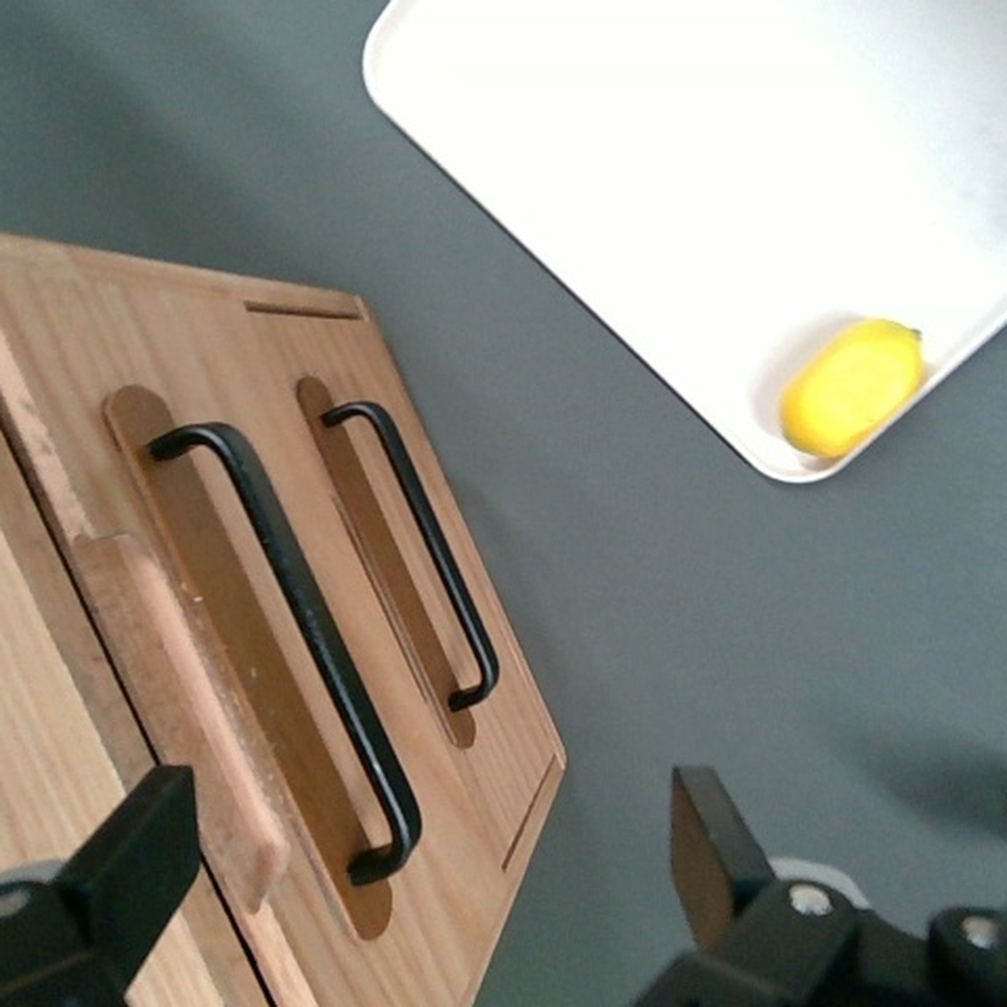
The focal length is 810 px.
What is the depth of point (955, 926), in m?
0.089
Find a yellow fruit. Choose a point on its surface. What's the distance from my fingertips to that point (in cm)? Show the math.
Where the fingertips would meet: pixel (425, 782), depth: about 15.5 cm
Yellow fruit: pixel (865, 376), depth: about 41.2 cm
Forward = object depth - fingertip depth = 41.2 - 15.5 = 25.7 cm
Right of the fingertips: about 20.9 cm
Down from the fingertips: about -11.9 cm
Straight-line distance = sqrt(forward^2 + right^2 + down^2) = sqrt(25.7^2 + 20.9^2 + (-11.9)^2) = 35.2 cm
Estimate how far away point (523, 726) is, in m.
0.502
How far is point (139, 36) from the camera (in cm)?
54.5
